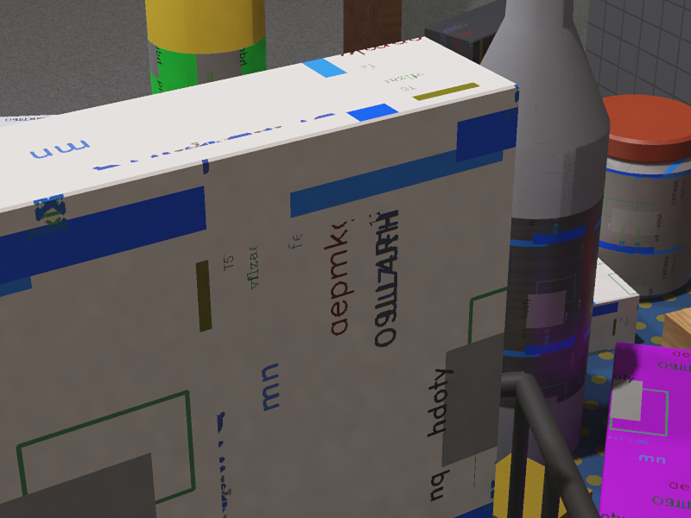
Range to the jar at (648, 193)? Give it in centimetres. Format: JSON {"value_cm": 85.0}
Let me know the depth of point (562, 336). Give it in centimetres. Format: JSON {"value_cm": 70.0}
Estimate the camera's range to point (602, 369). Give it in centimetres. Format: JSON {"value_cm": 82.0}
